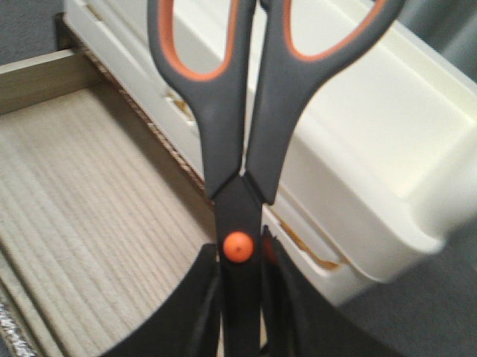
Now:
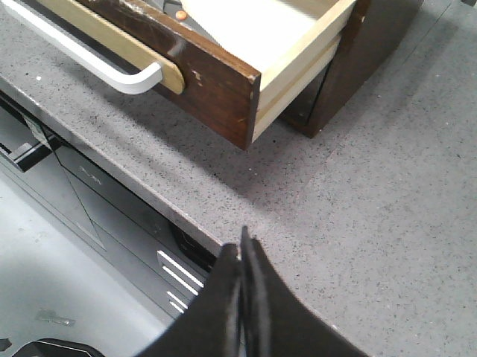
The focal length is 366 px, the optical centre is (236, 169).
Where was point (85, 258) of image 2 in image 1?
out of view
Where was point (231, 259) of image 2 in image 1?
on the gripper
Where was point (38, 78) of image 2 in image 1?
out of view
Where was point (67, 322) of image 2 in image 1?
out of view
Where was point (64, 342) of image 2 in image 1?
out of view
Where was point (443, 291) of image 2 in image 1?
out of view
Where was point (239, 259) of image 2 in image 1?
on the gripper
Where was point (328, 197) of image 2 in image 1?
out of view
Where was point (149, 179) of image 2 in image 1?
out of view
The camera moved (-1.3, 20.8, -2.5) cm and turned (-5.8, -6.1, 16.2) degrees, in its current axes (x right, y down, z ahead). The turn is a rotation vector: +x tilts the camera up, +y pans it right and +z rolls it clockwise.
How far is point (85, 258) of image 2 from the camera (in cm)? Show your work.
Match in image 1: out of view, so can't triangulate
Estimated depth ≈ 118.4 cm
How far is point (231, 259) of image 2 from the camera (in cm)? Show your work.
Match in image 1: it moves with the camera, so can't triangulate
Estimated depth ≈ 9.8 cm
